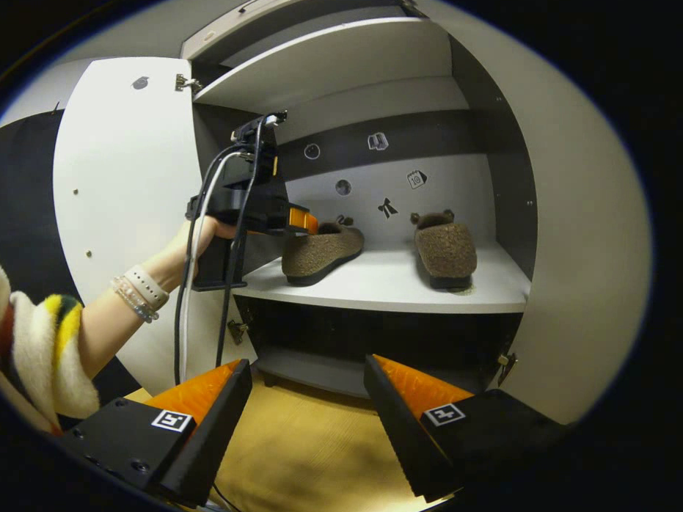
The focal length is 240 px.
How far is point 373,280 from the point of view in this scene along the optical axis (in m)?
0.33

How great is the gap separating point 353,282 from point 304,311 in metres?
0.34

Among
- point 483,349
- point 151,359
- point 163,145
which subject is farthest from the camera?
point 483,349

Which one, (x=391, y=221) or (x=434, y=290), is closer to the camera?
(x=434, y=290)

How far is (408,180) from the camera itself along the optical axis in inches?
18.28

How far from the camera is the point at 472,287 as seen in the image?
26.0 centimetres

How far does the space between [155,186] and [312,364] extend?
17.94 inches

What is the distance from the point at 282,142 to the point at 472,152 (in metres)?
0.46

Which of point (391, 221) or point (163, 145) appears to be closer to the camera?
point (163, 145)

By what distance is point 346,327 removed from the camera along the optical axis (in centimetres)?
53.4

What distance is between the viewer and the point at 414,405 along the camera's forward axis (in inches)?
3.26

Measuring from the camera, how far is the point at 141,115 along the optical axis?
20.3cm

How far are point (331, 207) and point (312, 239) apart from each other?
0.23m

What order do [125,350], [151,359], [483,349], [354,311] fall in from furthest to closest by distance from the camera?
[354,311], [483,349], [151,359], [125,350]

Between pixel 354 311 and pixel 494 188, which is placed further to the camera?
pixel 354 311

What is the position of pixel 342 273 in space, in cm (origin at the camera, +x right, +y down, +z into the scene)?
(0.2, 3.3, 38.2)

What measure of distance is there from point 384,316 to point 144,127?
677 millimetres

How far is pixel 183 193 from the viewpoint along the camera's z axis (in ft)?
1.01

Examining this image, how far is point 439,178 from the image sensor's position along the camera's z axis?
17.23 inches

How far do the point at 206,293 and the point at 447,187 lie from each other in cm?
51.6

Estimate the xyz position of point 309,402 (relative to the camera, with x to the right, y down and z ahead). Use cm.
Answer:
(-5.8, 38.1, 43.7)

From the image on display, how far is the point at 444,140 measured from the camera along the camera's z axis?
15.86 inches

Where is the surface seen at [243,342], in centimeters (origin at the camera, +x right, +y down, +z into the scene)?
(-18.8, 19.6, 40.6)
